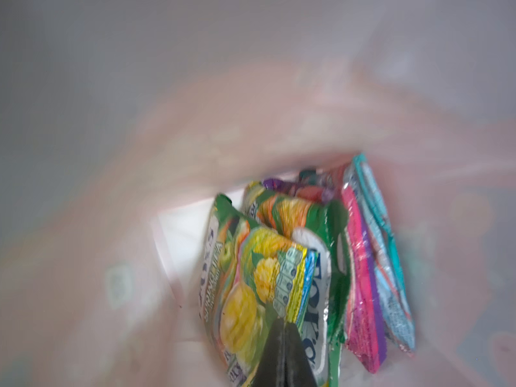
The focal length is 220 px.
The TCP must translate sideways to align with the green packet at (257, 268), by 0.019 meters to the left.
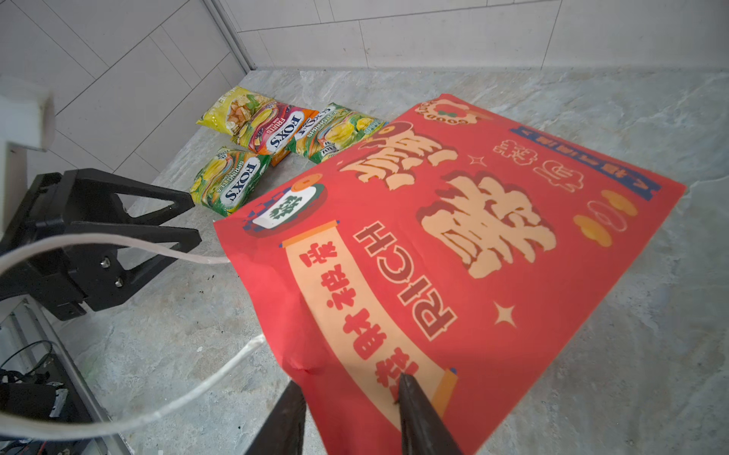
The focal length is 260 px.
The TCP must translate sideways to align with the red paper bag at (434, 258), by 0.040 meters to the right.
